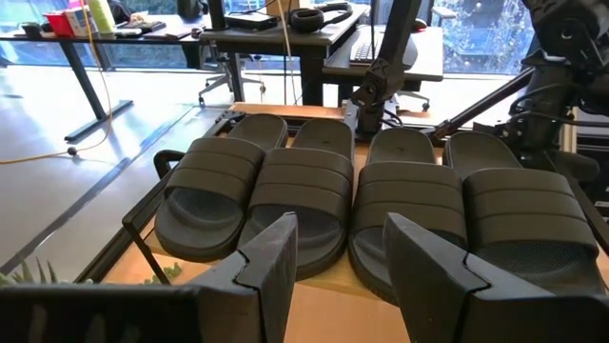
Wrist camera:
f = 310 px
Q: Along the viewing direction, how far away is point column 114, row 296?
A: Point column 114, row 296 lies at roughly 1.4 inches from the camera.
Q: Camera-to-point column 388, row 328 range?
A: Looking through the camera, point column 388, row 328 is about 14.2 inches away.
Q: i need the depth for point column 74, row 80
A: The depth of point column 74, row 80 is 141.2 inches.
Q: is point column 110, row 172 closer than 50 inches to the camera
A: Nope.
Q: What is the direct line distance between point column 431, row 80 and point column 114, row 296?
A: The Euclidean distance from point column 431, row 80 to point column 114, row 296 measures 37.4 inches.
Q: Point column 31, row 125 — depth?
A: The camera sees point column 31, row 125 at a depth of 108.8 inches.
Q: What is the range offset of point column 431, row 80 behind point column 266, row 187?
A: The depth gap between point column 266, row 187 and the farther point column 431, row 80 is 23.3 inches.
